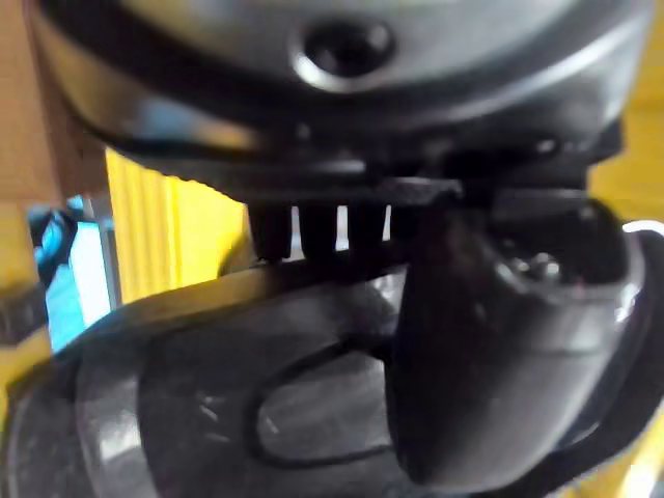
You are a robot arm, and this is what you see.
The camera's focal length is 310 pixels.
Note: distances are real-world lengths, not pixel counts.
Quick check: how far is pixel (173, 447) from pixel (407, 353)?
Measured point to point, pixel (173, 447) and pixel (407, 353) are 59 mm apart.

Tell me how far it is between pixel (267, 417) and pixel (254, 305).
Measured in 3D, the distance from pixel (267, 417) to pixel (254, 305) is 29 mm.

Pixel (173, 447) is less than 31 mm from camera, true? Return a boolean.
False

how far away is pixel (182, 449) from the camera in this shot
Pixel (182, 449) sits 73 mm from the camera.

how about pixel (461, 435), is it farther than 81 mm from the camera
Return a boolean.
False

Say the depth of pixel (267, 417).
Pixel (267, 417) is at a depth of 80 mm.

